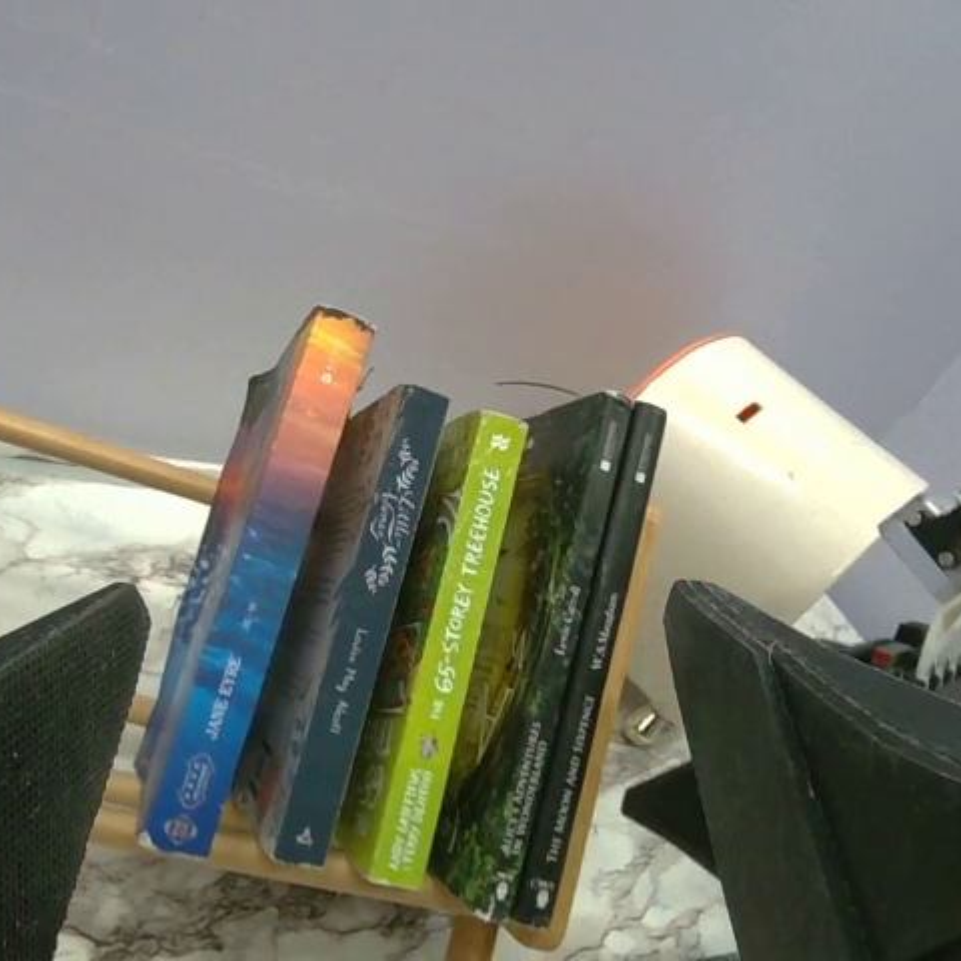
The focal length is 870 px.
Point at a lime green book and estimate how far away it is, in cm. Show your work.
Pixel: (405, 749)
Endpoints: (375, 882), (483, 412)
Apparent size = sqrt((483 - 375)**2 + (882 - 412)**2) = 482 px
Real size ~ 19.4 cm
Distance = focal length * real size / apparent size = 870 * 19.4 / 482 = 35.0 cm
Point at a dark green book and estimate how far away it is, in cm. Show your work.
Pixel: (577, 435)
Endpoints: (468, 908), (583, 398)
Apparent size = sqrt((583 - 468)**2 + (908 - 398)**2) = 523 px
Real size ~ 21.6 cm
Distance = focal length * real size / apparent size = 870 * 21.6 / 523 = 35.9 cm
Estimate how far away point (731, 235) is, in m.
0.69
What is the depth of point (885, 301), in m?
0.80
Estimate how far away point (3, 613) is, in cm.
49.6
